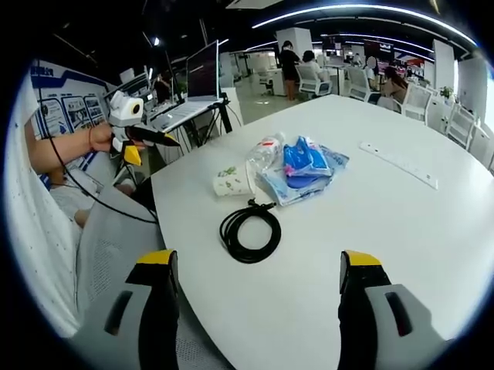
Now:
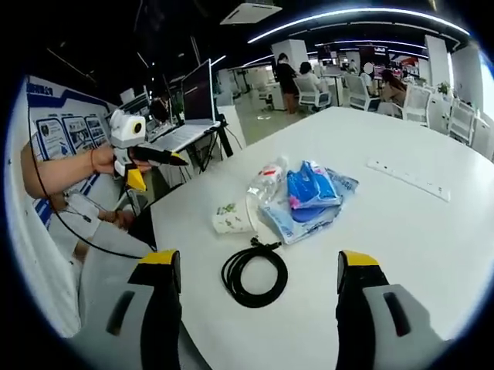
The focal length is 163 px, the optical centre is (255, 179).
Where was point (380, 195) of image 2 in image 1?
[370, 173]
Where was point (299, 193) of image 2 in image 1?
[295, 163]
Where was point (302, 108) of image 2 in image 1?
[302, 95]
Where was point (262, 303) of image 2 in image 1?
[256, 259]
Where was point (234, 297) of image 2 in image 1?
[230, 252]
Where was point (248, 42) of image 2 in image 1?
[252, 27]
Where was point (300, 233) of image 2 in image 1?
[294, 197]
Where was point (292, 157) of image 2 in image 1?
[289, 134]
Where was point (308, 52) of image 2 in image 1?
[313, 41]
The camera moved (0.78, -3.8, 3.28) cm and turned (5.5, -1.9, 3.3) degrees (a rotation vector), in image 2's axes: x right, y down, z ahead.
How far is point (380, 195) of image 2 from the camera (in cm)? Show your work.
Same point in image 1: (370, 173)
Lens distortion: too large to triangulate
Estimated depth ~ 29.2 cm
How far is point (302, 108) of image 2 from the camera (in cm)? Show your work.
Same point in image 1: (302, 95)
Lens distortion: too large to triangulate
Estimated depth ~ 334.3 cm
